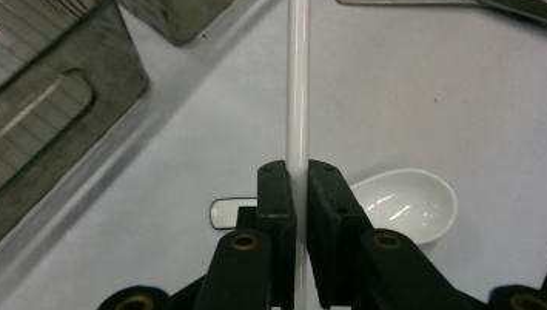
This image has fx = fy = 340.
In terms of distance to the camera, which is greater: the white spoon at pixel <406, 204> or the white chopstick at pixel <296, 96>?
I think the white spoon.

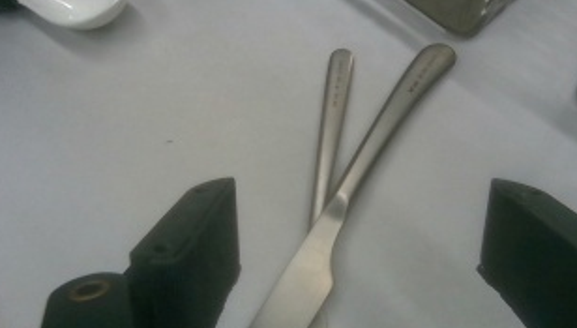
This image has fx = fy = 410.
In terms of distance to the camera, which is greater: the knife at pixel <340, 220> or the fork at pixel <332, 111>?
I think the fork.

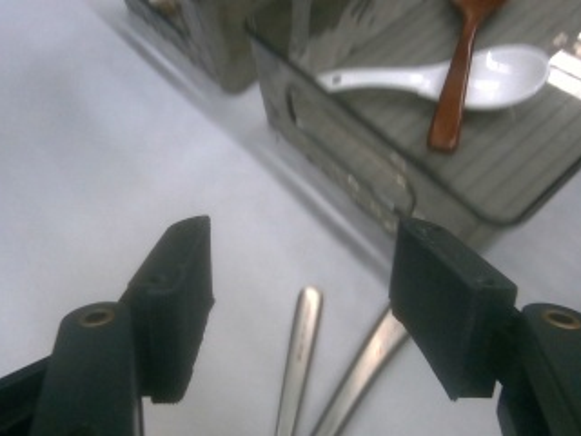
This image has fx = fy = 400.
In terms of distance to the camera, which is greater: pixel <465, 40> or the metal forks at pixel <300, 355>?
I think pixel <465, 40>.

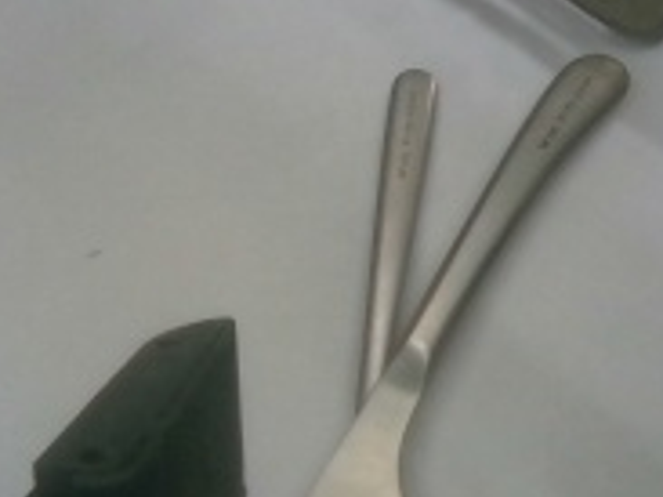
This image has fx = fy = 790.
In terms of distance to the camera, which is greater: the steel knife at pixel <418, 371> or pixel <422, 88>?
I think pixel <422, 88>.

